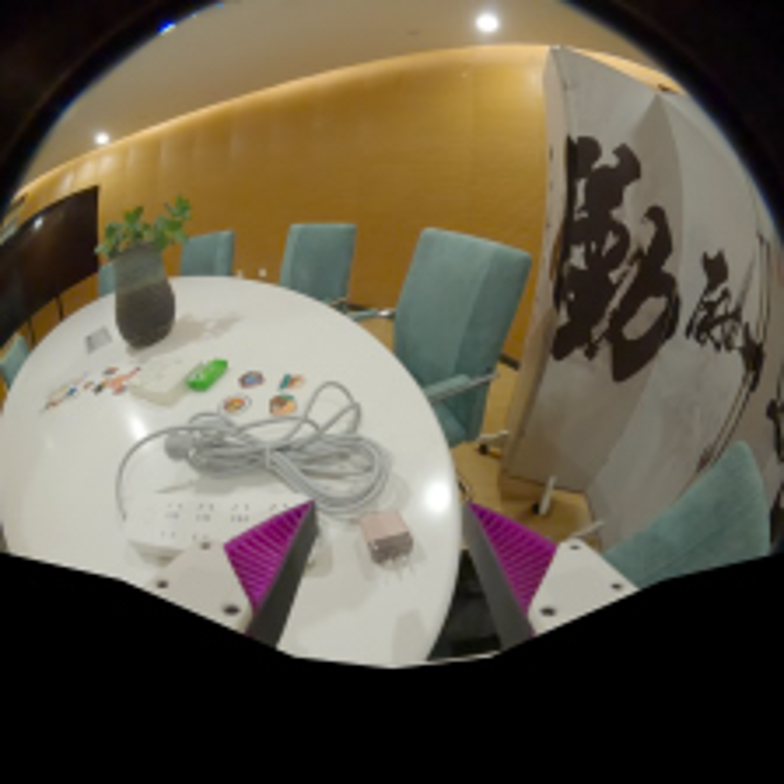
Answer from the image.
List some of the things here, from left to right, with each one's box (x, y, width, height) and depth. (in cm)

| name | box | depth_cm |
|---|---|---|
| coiled grey cable | [116, 382, 276, 136] | 31.5 |
| white power strip | [122, 494, 186, 62] | 22.3 |
| white power strip | [130, 357, 66, 49] | 44.8 |
| teal chair | [182, 231, 52, 45] | 154.4 |
| green plastic object | [186, 360, 42, 32] | 48.2 |
| round sticker | [220, 396, 32, 20] | 45.3 |
| round sticker | [238, 371, 28, 17] | 51.7 |
| round sticker | [270, 396, 28, 20] | 46.0 |
| teal chair | [280, 224, 77, 84] | 137.6 |
| round sticker | [280, 374, 24, 18] | 51.3 |
| teal chair | [350, 228, 182, 220] | 88.3 |

